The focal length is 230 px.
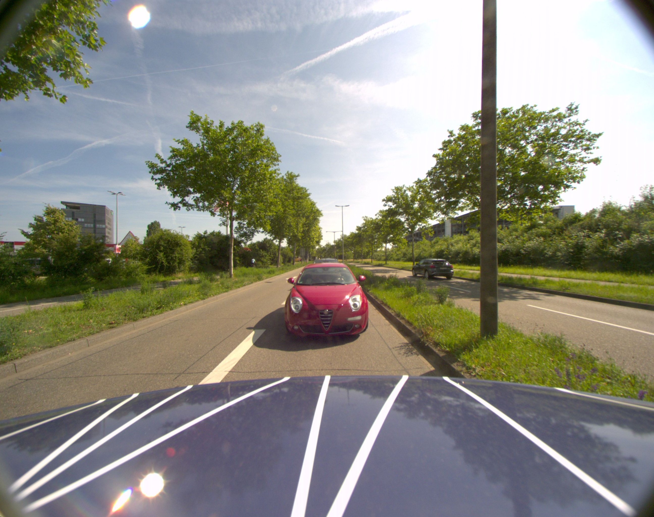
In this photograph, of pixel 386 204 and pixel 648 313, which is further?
pixel 386 204

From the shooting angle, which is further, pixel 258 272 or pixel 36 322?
pixel 258 272

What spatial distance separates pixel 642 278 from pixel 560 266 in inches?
306

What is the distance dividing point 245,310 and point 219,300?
2433 millimetres

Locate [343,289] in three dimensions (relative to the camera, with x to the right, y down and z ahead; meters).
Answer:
(0.34, 0.64, 5.14)

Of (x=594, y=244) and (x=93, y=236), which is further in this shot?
(x=594, y=244)

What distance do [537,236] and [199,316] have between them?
36681 millimetres

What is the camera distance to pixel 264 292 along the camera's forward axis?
12029mm

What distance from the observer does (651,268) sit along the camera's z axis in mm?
15671

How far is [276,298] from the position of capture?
10001 millimetres

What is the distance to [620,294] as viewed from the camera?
8749 millimetres

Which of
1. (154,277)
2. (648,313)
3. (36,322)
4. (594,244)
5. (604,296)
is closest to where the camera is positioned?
(36,322)

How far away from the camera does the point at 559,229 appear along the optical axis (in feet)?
89.5

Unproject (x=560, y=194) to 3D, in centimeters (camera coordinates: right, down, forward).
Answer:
(1229, -353, 1215)

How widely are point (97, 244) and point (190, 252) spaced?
22.7 feet

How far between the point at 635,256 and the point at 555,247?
8.57 metres

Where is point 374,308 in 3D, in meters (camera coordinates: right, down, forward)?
(1.50, 1.54, 7.39)

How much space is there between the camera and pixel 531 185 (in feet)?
39.3

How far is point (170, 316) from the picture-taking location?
6.64m

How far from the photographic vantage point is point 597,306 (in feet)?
26.2

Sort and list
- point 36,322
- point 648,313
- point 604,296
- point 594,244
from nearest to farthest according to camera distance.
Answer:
1. point 36,322
2. point 648,313
3. point 604,296
4. point 594,244

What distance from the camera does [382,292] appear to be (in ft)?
28.4

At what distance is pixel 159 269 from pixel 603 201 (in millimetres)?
43851
